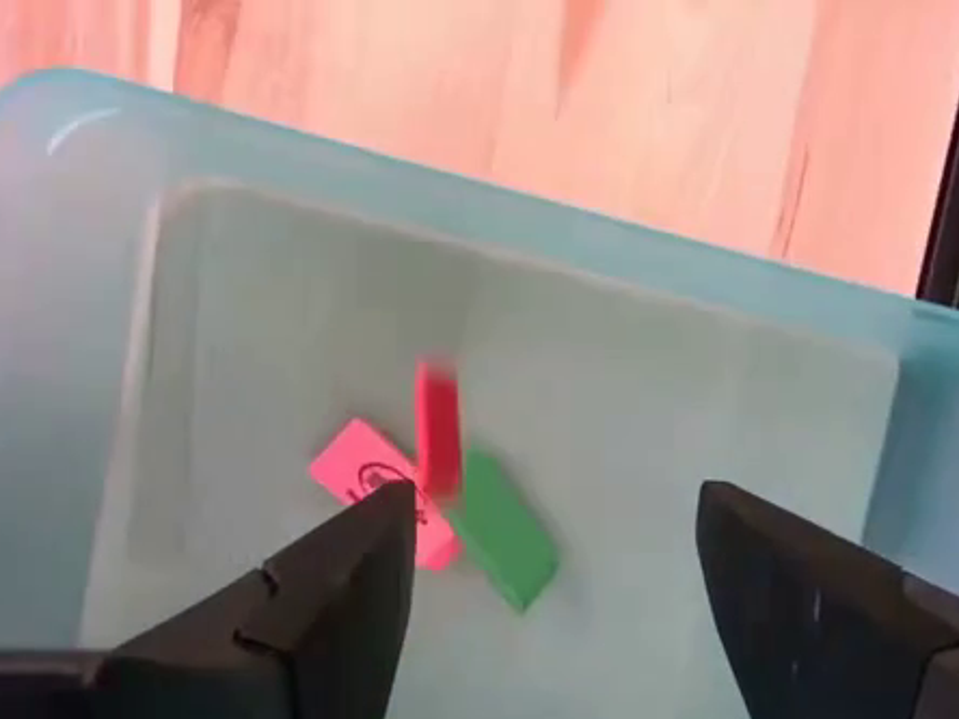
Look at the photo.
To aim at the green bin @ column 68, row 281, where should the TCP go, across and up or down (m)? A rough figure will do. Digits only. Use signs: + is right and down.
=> [-0.12, -0.02]
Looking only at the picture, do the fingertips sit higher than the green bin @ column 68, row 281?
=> No
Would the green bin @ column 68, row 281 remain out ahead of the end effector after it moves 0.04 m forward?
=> Yes
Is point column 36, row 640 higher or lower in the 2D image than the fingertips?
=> Lower
